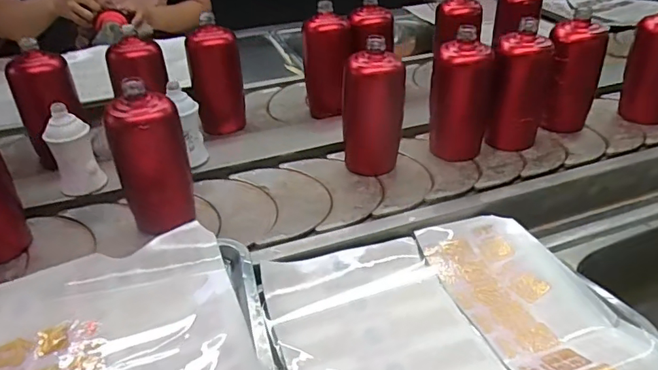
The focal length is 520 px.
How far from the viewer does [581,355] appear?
0.47 m

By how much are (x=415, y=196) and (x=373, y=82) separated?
0.536 ft

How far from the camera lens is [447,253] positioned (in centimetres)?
61.7

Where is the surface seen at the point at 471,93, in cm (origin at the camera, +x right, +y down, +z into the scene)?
(20.1, -13.0, 73.4)

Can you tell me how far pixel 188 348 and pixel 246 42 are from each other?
1.03 m

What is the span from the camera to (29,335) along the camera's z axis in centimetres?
48.3

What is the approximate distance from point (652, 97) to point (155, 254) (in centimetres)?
79.8

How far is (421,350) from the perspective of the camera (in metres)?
0.50

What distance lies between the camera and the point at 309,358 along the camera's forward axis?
48.6 cm

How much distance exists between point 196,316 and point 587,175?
549 millimetres

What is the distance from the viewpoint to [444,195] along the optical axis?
2.266 feet

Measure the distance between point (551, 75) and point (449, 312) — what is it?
1.539 feet

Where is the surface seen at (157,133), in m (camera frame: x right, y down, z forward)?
(-0.193, -0.058, 0.583)

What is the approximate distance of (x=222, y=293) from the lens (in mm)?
514

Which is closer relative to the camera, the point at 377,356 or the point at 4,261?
the point at 377,356

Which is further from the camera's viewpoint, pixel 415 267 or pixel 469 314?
pixel 415 267

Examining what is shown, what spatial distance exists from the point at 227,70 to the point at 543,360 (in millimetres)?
616

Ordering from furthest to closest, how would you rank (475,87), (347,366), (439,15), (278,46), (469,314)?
(278,46) > (439,15) > (475,87) > (469,314) > (347,366)

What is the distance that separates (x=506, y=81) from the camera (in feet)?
2.52

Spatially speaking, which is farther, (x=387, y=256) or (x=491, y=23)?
(x=491, y=23)

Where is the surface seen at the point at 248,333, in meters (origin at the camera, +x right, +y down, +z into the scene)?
(-0.072, 0.132, 0.462)

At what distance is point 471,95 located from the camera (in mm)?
736

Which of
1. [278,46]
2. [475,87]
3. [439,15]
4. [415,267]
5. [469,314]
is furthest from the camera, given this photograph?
[278,46]
